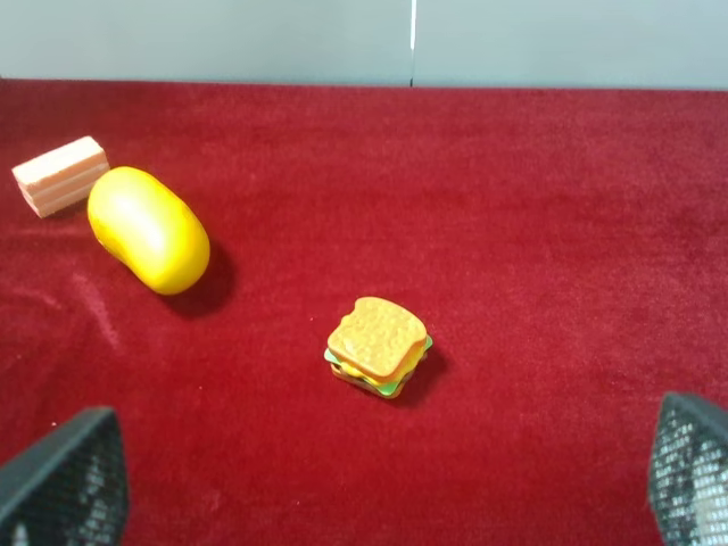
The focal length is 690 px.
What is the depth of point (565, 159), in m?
0.584
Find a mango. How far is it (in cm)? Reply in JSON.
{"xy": [149, 228], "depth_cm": 46.3}
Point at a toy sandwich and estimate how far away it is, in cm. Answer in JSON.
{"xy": [379, 344], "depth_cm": 42.6}
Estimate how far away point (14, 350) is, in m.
0.460
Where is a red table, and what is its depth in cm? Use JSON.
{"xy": [547, 228], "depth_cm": 53.1}
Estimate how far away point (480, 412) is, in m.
0.426
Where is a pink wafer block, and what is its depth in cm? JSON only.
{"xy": [59, 175], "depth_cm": 53.3}
